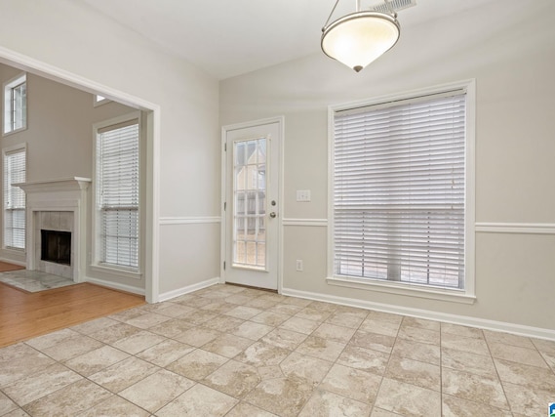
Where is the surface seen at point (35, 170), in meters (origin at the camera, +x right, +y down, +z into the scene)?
(-4.35, -0.68, 5.08)

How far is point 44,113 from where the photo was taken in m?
4.85

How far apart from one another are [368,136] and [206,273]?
272 centimetres

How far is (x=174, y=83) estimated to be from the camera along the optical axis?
351 cm

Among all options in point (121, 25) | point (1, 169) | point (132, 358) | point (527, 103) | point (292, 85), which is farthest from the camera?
point (1, 169)

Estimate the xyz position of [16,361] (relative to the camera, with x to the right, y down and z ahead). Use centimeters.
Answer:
(-183, 107, 197)

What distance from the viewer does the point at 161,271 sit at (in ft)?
11.0

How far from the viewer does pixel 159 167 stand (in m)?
3.32

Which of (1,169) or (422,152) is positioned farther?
(1,169)

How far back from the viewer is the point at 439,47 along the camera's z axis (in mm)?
2792

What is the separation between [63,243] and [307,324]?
4273 millimetres

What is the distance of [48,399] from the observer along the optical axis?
157 centimetres

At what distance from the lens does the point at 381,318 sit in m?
2.83

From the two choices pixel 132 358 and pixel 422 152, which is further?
pixel 422 152

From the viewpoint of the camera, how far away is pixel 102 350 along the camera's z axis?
2147 millimetres

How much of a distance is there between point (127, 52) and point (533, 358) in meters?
4.44

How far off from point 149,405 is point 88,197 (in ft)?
11.9

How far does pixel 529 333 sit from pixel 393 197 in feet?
5.18

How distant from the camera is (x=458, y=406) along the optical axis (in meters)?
1.57

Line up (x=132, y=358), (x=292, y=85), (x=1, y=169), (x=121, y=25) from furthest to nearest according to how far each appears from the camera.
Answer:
1. (x=1, y=169)
2. (x=292, y=85)
3. (x=121, y=25)
4. (x=132, y=358)

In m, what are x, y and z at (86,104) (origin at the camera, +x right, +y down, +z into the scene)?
(-2.84, -1.55, 4.20)

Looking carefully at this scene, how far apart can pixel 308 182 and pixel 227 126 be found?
149 centimetres

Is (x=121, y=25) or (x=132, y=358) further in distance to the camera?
(x=121, y=25)
